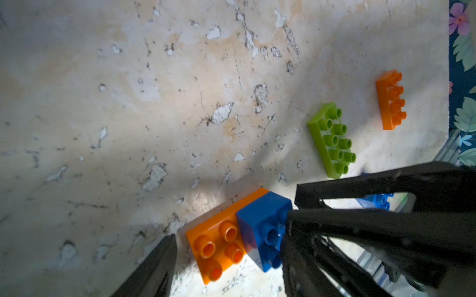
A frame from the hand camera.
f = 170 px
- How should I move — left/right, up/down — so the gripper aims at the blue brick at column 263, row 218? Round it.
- Right by 2 centimetres, then up by 1 centimetre.
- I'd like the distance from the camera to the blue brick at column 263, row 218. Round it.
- 10 centimetres.
